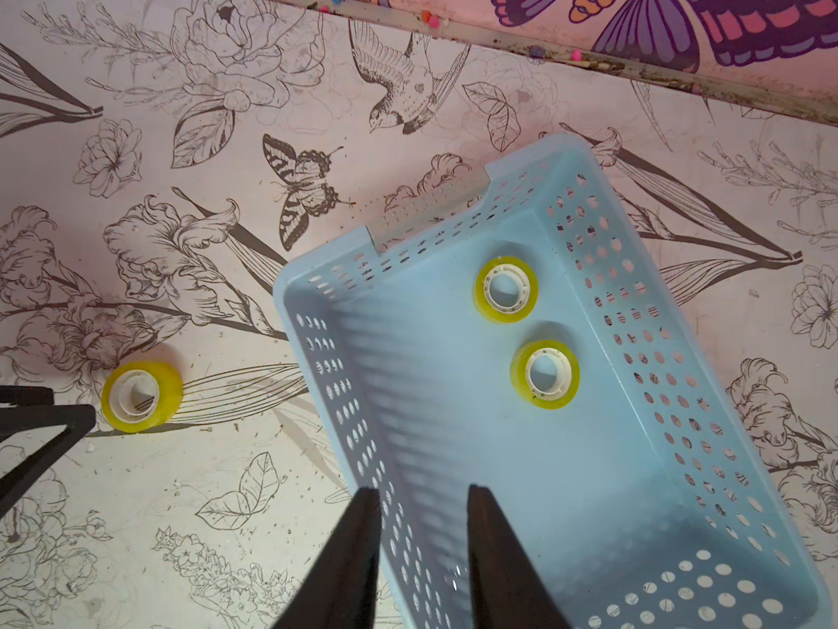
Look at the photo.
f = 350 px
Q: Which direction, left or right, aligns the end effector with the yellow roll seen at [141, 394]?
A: left
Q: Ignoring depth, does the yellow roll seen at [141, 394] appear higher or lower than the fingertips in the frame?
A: higher
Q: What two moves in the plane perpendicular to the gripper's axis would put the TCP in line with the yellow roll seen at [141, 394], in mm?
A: left 221, down 89
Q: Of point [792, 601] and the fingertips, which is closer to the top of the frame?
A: the fingertips
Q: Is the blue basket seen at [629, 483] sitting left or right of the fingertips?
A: right
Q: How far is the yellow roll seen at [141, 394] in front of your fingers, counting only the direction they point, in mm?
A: 153
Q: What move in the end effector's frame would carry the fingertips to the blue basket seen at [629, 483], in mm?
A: right 159, down 148, forward 129
